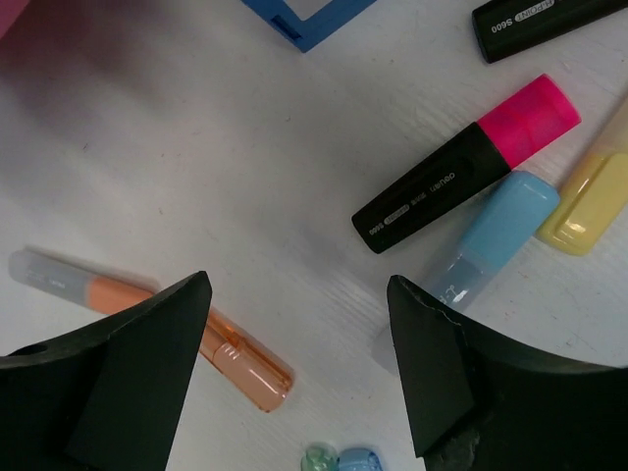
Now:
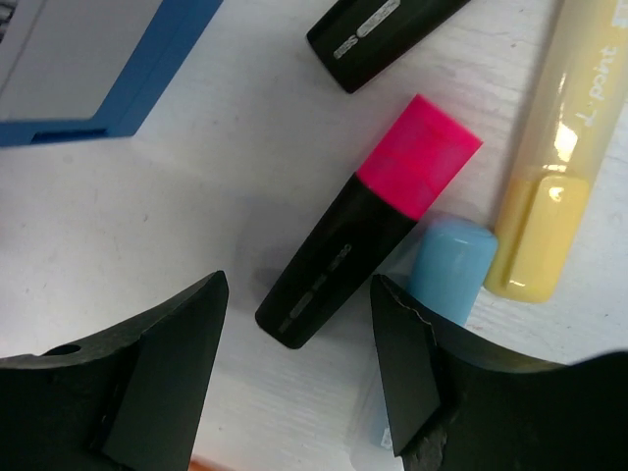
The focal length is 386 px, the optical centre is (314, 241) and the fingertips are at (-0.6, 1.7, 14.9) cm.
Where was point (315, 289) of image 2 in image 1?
[413, 204]
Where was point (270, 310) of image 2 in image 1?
[368, 214]
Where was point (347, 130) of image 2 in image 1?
[476, 91]
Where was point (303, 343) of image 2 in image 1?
[387, 248]
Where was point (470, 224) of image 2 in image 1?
[545, 183]
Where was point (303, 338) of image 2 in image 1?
[390, 242]
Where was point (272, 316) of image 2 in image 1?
[368, 219]
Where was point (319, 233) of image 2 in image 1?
[432, 160]
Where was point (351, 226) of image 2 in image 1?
[459, 160]
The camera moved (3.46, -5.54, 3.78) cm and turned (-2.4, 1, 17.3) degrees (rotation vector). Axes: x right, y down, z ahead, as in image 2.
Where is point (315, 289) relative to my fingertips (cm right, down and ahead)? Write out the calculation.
In image 1: (413, 204)
Lens distortion: small
With the camera's turn undone = (413, 204) rotated by (2.4, -1, -17.3) degrees = (389, 161)
Disparity in y = 161 − 289 = -128 px
Pixels from centre = 161 − 241 = -80 px
Depth = (focal length × move down − pixels from centre × move ahead) / disparity = (386 × (-5.54) − (-80) × 3.78) / (-128) = (-2138.44 − (-302.4)) / (-128) = -1836.04 / (-128) = 14.3 cm
Right of the camera = (x − centre x) × depth / focal length = (315 − 314) × 14.3 / 386 = 0.0 cm
Down from the camera = (y − centre y) × depth / focal length = (289 − 241) × 14.3 / 386 = 1.8 cm
From the fingertips = (right, down, depth) − fingertips = (0.0, 1.8, 14.3) − (-0.6, 1.7, 14.9) = (0.6, 0.1, -0.6) cm
If I closed now, would that point be between the fingertips? yes
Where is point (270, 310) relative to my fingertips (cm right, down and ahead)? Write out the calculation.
In image 1: (368, 214)
Lens distortion: small
With the camera's turn undone = (368, 214) rotated by (2.4, -1, -17.3) degrees = (349, 184)
Disparity in y = 184 − 310 = -126 px
Pixels from centre = 184 − 241 = -57 px
Depth = (focal length × move down − pixels from centre × move ahead) / disparity = (386 × (-5.54) − (-57) × 3.78) / (-126) = (-2138.44 − (-215.46)) / (-126) = -1922.98 / (-126) = 15.3 cm
Right of the camera = (x − centre x) × depth / focal length = (270 − 314) × 15.3 / 386 = -1.7 cm
Down from the camera = (y − centre y) × depth / focal length = (310 − 241) × 15.3 / 386 = 2.7 cm
From the fingertips = (right, down, depth) − fingertips = (-1.7, 2.7, 15.3) − (-0.6, 1.7, 14.9) = (-1.1, 1.0, 0.4) cm
If I closed now, would that point be between the fingertips? yes
